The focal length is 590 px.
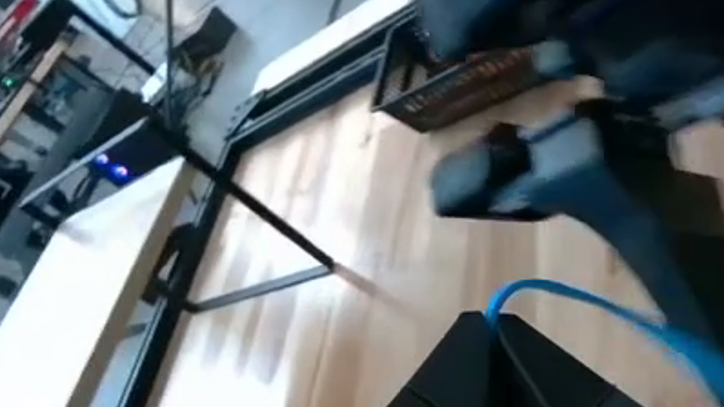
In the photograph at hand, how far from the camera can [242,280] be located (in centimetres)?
58.2

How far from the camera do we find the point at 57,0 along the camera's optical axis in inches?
141.15

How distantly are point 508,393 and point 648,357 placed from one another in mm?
219

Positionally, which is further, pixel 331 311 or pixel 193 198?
pixel 193 198

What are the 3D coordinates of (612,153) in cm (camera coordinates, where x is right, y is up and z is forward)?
(6.2, 1.3, 14.1)

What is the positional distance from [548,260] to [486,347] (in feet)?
0.889

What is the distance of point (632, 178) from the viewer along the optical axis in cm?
14.0

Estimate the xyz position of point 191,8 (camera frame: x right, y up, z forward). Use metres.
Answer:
(-1.179, 1.372, 4.438)

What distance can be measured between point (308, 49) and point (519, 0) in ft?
2.409

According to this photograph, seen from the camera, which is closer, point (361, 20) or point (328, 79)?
point (328, 79)

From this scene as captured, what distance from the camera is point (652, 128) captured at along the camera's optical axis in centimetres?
14.9

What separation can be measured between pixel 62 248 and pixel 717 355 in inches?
19.44

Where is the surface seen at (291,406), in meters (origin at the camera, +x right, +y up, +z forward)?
(-0.050, -0.147, 0.425)

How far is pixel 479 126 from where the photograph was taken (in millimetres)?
466

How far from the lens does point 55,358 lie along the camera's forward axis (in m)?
0.368

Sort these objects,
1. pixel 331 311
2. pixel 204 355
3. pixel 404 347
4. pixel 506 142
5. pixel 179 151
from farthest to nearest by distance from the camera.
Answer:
pixel 204 355
pixel 331 311
pixel 179 151
pixel 404 347
pixel 506 142

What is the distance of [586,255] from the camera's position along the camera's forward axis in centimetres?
32.4

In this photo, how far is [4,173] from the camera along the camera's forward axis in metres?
3.134

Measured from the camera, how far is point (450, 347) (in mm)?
87

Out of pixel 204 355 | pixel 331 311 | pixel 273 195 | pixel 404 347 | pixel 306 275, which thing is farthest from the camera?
pixel 273 195

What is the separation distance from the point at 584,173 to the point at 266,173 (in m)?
0.571

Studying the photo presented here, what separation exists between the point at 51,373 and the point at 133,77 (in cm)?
367.2

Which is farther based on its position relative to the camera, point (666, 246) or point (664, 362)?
point (664, 362)
